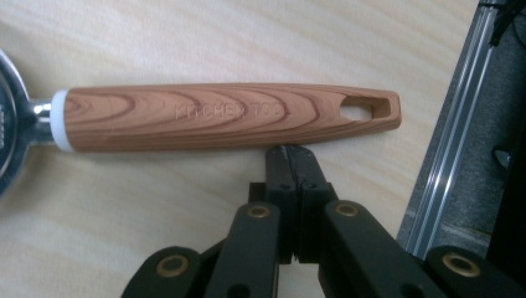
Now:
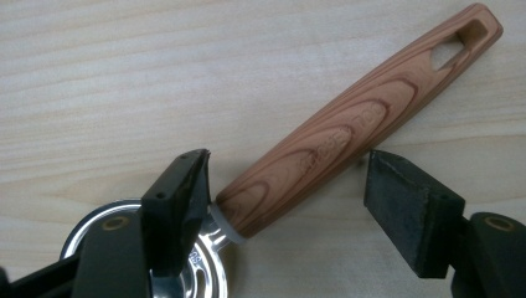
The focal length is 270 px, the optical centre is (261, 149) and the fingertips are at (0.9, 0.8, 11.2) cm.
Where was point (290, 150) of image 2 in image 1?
[180, 91]
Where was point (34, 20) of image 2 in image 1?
out of view
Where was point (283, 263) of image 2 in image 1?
[114, 207]
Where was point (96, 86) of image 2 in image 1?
out of view
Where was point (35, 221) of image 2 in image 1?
out of view
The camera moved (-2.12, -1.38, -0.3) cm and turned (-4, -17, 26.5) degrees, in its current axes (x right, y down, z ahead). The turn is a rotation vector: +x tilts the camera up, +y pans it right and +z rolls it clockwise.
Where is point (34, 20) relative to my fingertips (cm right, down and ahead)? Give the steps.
Match in image 1: out of view, so can't triangulate
Depth by eye ≈ 12.8 cm
Right of the camera ≈ -10.9 cm
Down from the camera ≈ -6.2 cm
From the fingertips = (right, down, depth) − fingertips = (-10.9, -6.2, 12.8) − (0.9, 0.8, 11.2) = (-11.8, -7.0, 1.6) cm
Between the fingers? no
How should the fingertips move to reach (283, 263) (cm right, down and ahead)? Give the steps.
Match in image 1: (114, 207)
Lens distortion: small
With the camera's turn undone = (114, 207) rotated by (4, 17, -26.5) degrees = (236, 220)
Parallax in x = 236 − 283 = -47 px
Pixels from centre = 236 − 261 = -25 px
Depth = (focal length × move right − pixels from centre × move ahead) / parallax = (270 × (-2.12) − (-25) × (-0.3)) / (-47) = (-572.4 − 7.5) / (-47) = -579.9 / (-47) = 12.3 cm
Right of the camera = (x − centre x) × depth / focal length = (283 − 261) × 12.3 / 270 = 1.0 cm
Down from the camera = (y − centre y) × depth / focal length = (263 − 149) × 12.3 / 270 = 5.2 cm
From the fingertips = (right, down, depth) − fingertips = (1.0, 5.2, 12.3) − (0.9, 0.8, 11.2) = (0.1, 4.4, 1.1) cm
Between the fingers? no
